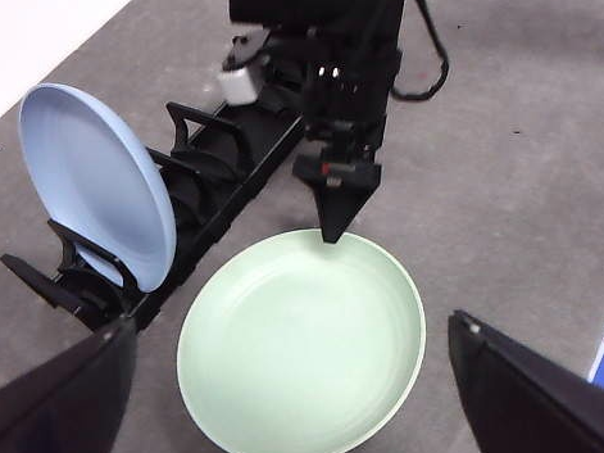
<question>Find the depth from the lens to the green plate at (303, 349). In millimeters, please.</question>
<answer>475 millimeters.</answer>
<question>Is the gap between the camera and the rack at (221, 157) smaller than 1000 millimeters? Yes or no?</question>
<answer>Yes.</answer>
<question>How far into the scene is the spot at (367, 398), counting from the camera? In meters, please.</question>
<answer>0.433 meters.</answer>
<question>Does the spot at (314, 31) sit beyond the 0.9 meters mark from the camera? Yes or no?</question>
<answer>No.</answer>
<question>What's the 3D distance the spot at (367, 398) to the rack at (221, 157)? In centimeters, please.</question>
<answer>30.6 centimeters.</answer>
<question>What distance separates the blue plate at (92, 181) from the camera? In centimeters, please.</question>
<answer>54.2 centimeters.</answer>
